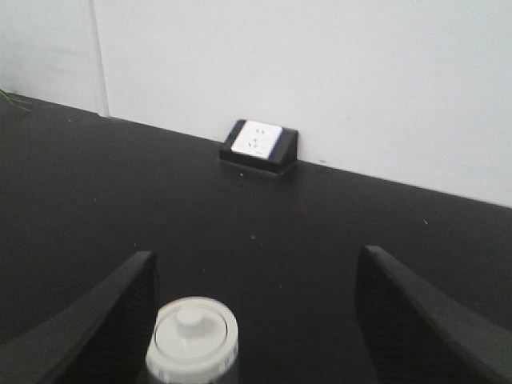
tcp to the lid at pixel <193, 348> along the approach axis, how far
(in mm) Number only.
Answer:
152
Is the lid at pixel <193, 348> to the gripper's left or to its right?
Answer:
left
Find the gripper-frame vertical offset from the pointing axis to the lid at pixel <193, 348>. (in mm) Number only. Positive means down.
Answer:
174
